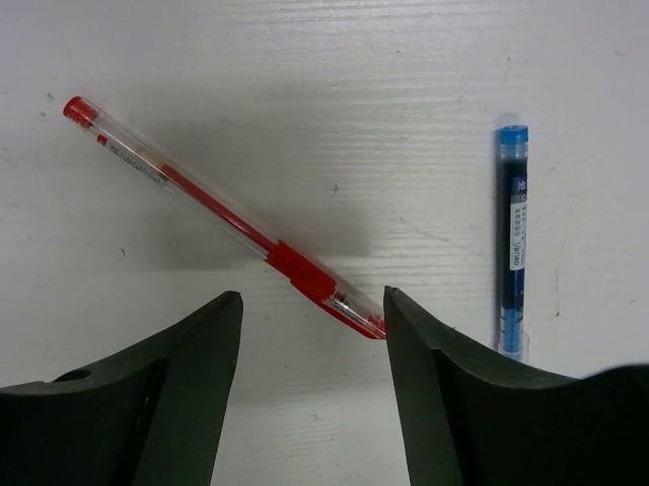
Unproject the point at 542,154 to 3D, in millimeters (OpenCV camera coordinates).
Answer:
(86, -36, 158)

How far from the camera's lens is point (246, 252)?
16.4 centimetres

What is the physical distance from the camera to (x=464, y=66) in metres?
0.141

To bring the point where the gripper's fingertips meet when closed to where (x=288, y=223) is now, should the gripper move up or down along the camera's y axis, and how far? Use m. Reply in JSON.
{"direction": "up", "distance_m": 0.028}

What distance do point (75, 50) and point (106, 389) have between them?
4.66 inches

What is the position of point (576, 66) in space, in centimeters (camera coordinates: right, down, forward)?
(9.1, -6.6, 14.5)

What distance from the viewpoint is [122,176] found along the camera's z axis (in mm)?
146

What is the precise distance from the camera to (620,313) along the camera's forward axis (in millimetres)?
197

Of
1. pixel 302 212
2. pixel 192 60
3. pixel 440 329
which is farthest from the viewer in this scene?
pixel 302 212

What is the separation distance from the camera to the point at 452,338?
0.094m

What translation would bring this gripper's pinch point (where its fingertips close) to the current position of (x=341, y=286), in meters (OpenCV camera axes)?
(0.012, -0.002, 0.025)

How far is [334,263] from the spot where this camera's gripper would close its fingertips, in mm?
25

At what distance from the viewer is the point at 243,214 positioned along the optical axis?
0.516 feet

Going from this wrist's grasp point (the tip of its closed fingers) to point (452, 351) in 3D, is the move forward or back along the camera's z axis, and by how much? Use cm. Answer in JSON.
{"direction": "back", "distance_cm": 6.3}

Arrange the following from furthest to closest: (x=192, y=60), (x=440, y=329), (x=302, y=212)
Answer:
(x=302, y=212)
(x=192, y=60)
(x=440, y=329)

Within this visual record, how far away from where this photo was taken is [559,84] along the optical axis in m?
0.147

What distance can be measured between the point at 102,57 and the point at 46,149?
0.039 metres

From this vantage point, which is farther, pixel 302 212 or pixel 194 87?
pixel 302 212

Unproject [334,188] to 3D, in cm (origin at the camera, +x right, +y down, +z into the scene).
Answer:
(0.3, -2.2, 15.6)

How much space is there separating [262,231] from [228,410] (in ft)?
0.325

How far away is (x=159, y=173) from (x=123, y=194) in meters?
0.017

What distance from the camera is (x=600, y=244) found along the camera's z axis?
0.586 ft

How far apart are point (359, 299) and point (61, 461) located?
0.443 feet

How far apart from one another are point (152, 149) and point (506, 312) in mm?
162

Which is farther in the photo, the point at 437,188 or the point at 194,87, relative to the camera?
the point at 437,188

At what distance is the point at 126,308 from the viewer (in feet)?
0.557

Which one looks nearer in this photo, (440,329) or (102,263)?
(440,329)
